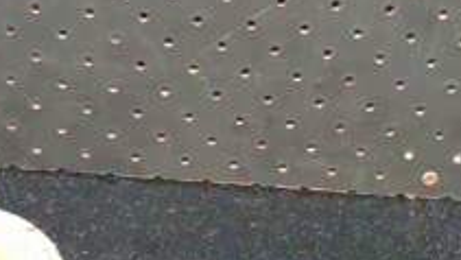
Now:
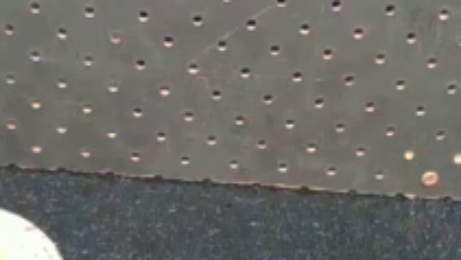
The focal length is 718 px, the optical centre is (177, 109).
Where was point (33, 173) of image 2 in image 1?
[34, 174]
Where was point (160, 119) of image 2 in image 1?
[160, 119]
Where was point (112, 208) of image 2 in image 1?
[112, 209]
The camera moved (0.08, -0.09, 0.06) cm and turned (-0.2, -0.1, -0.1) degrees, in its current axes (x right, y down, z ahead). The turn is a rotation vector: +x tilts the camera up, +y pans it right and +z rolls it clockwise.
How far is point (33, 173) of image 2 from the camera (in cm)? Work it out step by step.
Same point in image 1: (34, 174)
Lens distortion: small
With the camera's turn undone = (34, 174) rotated by (0.2, 0.1, 0.1) degrees = (35, 171)
Disparity in x = 35 - 33 = 2 px, too small to triangulate
Depth by eye ~ 37.8 cm
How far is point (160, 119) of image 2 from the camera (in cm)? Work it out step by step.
Same point in image 1: (160, 119)
Lens distortion: small
With the camera's turn undone = (160, 119) rotated by (0.2, 0.1, 0.1) degrees = (161, 116)
Disparity in y = 116 - 119 = -3 px, too small to triangulate
Depth by eye ~ 36.5 cm
